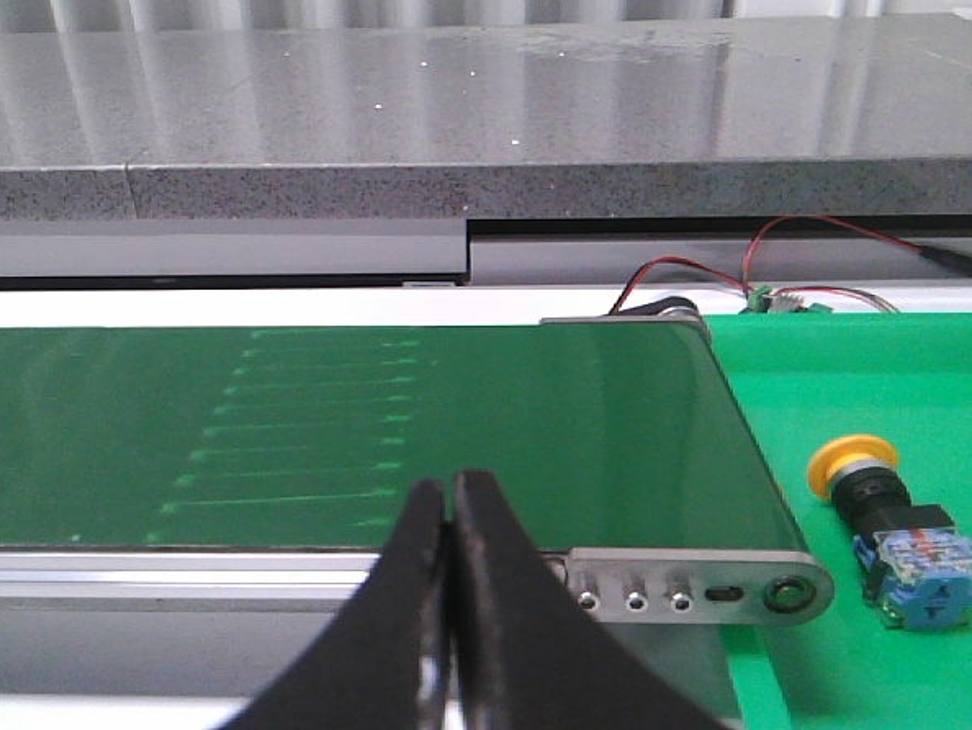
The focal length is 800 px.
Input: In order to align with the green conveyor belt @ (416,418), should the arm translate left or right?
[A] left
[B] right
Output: [A] left
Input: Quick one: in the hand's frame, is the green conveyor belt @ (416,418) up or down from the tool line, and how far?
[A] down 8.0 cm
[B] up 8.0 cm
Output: [A] down 8.0 cm
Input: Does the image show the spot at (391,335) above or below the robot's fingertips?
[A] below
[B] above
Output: [B] above
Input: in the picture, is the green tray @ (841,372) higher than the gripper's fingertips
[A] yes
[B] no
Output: [A] yes
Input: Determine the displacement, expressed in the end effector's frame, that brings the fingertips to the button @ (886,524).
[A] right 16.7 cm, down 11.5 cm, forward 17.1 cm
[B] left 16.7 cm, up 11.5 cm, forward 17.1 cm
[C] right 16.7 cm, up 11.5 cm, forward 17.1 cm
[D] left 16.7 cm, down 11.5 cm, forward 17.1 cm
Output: [A] right 16.7 cm, down 11.5 cm, forward 17.1 cm
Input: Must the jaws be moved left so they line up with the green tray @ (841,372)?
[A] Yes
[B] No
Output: [B] No
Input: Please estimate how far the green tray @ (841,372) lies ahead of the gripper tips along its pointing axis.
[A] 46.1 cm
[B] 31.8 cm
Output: [B] 31.8 cm
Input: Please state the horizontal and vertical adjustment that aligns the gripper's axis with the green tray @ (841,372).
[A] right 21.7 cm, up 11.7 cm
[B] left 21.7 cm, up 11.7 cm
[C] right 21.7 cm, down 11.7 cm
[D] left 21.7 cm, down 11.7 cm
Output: [C] right 21.7 cm, down 11.7 cm
